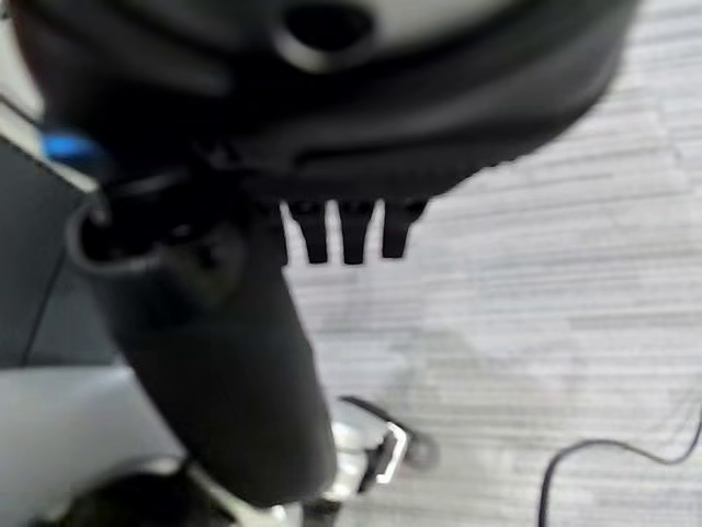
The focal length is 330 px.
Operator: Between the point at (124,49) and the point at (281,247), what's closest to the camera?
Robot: The point at (124,49).
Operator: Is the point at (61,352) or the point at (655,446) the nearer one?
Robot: The point at (655,446).
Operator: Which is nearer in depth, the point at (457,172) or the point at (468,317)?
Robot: The point at (457,172).
